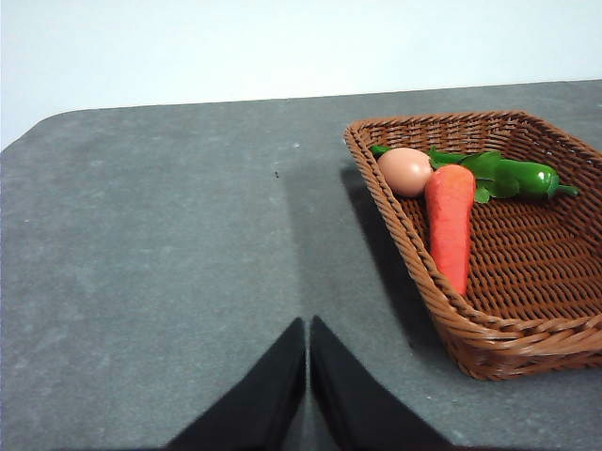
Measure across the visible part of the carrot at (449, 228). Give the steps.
Actual size: about 2.9 cm
Edge pixels: (429, 227), (470, 231)
Size in pixels = sqrt((470 - 429)^2 + (231 - 227)^2) = 41 px
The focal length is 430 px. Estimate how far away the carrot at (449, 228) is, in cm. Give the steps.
Depth = focal length * actual size / size in pixels = 430 * 2.9 / 41 = 30.4 cm
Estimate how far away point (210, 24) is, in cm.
63.7
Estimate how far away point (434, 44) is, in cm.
69.6
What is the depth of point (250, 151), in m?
0.537
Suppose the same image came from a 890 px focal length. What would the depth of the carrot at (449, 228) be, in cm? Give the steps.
Depth = focal length * actual size / size in pixels = 890 * 2.9 / 41 = 63.0 cm
